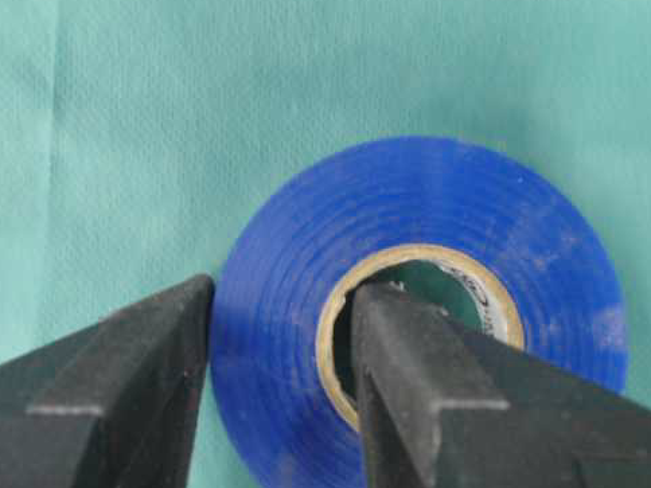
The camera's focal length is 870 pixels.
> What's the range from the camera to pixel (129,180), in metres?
Approx. 0.165 metres
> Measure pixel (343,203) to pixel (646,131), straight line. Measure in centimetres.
Approx. 6.7 centimetres
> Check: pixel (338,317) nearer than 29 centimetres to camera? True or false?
True
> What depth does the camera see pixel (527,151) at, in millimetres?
Approx. 170 millimetres
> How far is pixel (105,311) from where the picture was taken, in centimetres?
Approx. 16.6 centimetres
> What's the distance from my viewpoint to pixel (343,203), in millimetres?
Approx. 144 millimetres
